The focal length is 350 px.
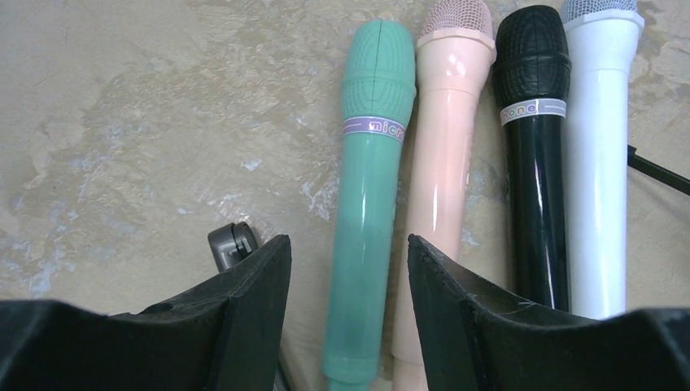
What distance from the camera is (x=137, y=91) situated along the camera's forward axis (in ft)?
0.755

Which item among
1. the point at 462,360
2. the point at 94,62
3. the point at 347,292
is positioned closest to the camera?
the point at 462,360

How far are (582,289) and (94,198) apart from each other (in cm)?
29.5

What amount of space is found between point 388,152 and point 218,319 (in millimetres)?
146

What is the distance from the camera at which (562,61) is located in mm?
209

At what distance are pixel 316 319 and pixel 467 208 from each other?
0.387 ft

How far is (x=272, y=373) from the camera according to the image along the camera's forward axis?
4.60 inches

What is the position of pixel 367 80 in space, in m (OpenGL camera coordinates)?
(0.009, 0.068, -0.200)

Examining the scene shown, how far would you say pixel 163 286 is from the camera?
0.687 feet

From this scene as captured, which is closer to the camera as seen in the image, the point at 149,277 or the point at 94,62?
the point at 149,277

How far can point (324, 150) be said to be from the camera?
0.230m

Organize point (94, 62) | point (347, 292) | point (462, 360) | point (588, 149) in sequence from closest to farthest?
point (462, 360)
point (347, 292)
point (588, 149)
point (94, 62)

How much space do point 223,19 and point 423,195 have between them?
183 millimetres

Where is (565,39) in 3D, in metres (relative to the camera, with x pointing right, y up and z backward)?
(0.133, 0.099, -0.216)

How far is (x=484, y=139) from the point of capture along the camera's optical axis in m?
0.239

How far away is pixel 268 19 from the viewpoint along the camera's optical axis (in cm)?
24.5

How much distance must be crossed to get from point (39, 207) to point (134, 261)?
0.069 m

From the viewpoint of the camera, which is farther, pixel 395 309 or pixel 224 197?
pixel 224 197

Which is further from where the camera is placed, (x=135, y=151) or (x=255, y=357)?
(x=135, y=151)

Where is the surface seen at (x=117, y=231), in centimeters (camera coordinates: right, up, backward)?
(-14.3, -1.9, -21.4)

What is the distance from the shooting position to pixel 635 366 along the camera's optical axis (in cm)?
3.6

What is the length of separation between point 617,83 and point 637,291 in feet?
0.435

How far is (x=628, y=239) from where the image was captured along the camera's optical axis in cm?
23.2
